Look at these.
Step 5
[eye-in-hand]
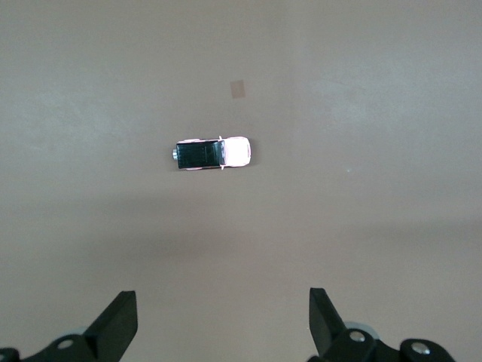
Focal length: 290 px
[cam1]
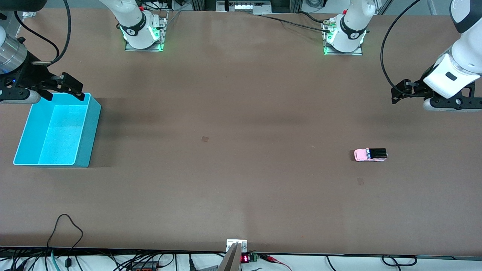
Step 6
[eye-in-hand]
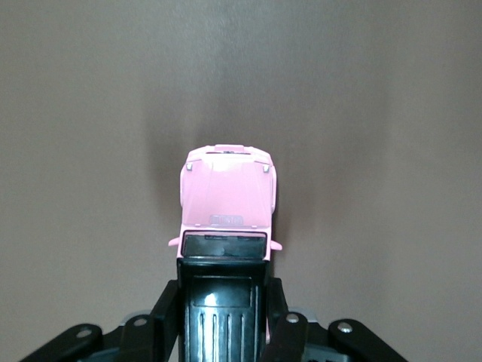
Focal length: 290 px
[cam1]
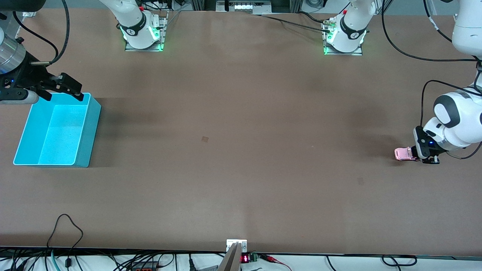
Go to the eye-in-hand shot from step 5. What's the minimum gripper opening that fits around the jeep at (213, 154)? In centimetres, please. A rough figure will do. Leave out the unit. 5
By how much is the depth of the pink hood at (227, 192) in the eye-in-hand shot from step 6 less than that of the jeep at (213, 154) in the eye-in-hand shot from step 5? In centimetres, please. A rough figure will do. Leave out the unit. 35
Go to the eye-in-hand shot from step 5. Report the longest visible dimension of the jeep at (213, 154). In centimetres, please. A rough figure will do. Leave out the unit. 14
